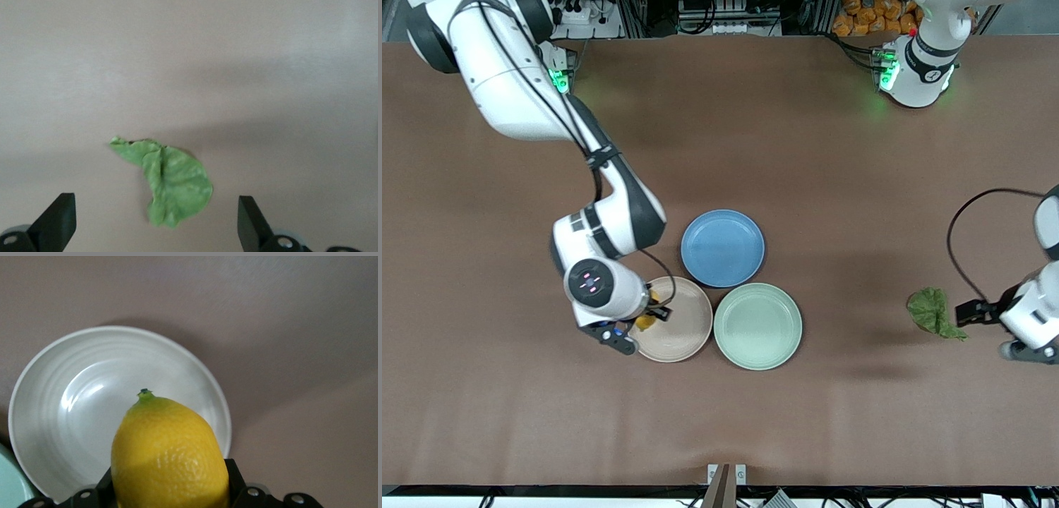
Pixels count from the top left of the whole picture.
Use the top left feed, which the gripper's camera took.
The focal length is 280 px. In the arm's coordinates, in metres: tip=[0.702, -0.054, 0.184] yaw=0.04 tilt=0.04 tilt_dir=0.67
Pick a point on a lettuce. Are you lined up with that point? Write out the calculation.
Lettuce: pixel (169, 181)
Spot straight below the gripper: (161, 143)
Error right in the image ≈ 0.008 m
Error up in the image ≈ -0.048 m
Image right, in the arm's axes = (cos(yaw), sin(yaw)) = (cos(0.04), sin(0.04)) = (0.999, 0.040)
Image up, in the arm's axes = (-sin(yaw), cos(yaw)) = (-0.040, 0.999)
Move = error right * image right + error up * image up = 0.008 * (0.999, 0.040) + (-0.048) * (-0.040, 0.999) = (0.010, -0.048) m
New position = tip + move = (0.702, -0.054) + (0.010, -0.048) = (0.712, -0.102) m
Length of the move = sqrt(0.010^2 + (-0.048)^2) = 0.049 m
Lined up (within 0.02 m)? 0.049 >= 0.02, so no
